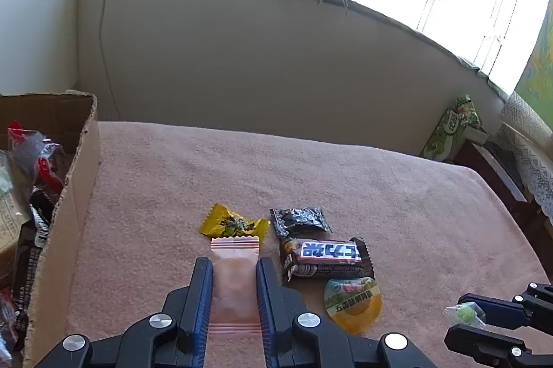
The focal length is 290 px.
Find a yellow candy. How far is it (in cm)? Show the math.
Pixel: (234, 226)
Edge pixels: (205, 217), (265, 237)
Apparent size = √((265 − 205)² + (237 − 217)²) = 63 px
True size ≈ 4.8 cm
Distance from the camera = focal length × true size ÷ apparent size = 290 × 4.8 ÷ 63 = 22.1 cm
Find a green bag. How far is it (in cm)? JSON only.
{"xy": [449, 130], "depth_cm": 78.7}
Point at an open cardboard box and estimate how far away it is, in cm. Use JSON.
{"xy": [72, 219], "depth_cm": 15.5}
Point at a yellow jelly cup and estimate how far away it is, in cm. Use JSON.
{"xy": [354, 302], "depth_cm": 17.3}
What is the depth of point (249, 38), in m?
0.602
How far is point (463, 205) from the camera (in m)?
0.316
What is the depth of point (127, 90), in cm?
64.6
